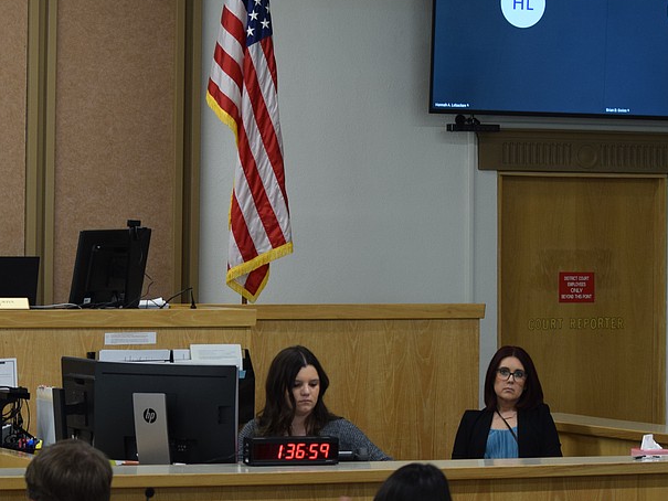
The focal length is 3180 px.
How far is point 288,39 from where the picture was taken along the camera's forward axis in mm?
17999

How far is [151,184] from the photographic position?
18122 millimetres

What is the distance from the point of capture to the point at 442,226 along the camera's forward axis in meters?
18.5

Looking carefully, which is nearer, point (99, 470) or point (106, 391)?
point (99, 470)

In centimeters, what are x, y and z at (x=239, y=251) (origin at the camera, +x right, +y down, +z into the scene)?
(-48, 0, 1623)

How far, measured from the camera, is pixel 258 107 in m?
16.3

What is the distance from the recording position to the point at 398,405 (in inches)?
642

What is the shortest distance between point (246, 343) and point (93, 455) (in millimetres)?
6910

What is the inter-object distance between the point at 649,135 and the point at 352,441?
285 inches

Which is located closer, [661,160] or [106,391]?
[106,391]

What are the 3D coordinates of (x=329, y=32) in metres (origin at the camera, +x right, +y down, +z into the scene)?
(-0.03, -1.24, 18.08)

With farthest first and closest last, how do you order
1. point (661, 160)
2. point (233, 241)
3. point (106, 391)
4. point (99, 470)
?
point (661, 160), point (233, 241), point (106, 391), point (99, 470)

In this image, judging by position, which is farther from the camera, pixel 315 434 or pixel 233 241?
pixel 233 241

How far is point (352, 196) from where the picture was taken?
18200 millimetres

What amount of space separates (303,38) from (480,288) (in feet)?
6.12

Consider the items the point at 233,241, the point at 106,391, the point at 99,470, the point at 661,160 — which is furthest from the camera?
the point at 661,160

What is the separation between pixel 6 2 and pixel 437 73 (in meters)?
2.49

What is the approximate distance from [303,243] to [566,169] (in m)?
1.85

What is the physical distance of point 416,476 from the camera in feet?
21.5

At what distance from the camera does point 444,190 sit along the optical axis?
1848 cm

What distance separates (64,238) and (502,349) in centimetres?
487

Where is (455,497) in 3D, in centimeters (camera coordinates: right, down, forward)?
(38, 78, 1000)

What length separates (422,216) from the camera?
1843cm
